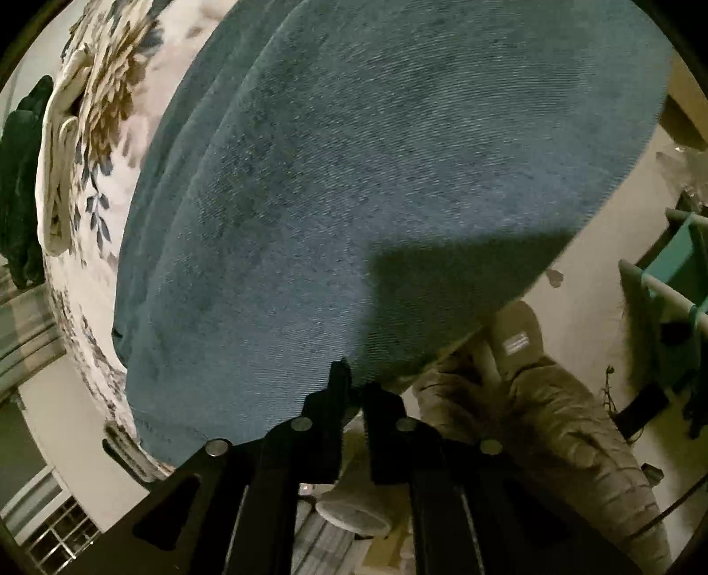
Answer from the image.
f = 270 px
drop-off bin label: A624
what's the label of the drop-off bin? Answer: the drop-off bin's label is A624.
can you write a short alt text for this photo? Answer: a black gripper reaches toward a piece of blue cloth lying on a bed in a cluttered room.
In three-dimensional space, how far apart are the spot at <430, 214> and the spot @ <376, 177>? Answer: 21 mm
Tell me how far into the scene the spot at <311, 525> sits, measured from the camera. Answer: 868 mm
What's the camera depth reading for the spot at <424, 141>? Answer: 74 mm
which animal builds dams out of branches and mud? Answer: a beaver
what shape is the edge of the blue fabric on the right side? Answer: it's a smooth, rounded curve.
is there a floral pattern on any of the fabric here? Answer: yes, there is
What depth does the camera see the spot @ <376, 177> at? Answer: 84 mm
